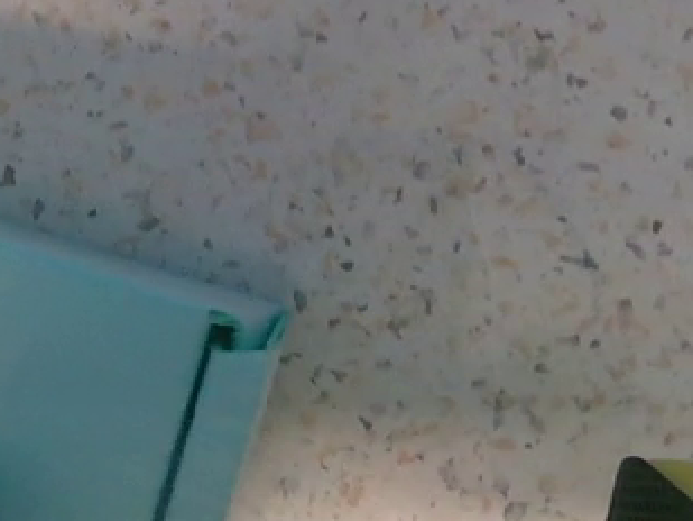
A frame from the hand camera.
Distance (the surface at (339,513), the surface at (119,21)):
0.083 m
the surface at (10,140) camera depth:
0.135 m
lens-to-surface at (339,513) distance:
0.137 m
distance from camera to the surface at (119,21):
0.134 m
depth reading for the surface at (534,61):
0.132 m
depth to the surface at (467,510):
0.136 m
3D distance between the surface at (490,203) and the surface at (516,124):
0.012 m
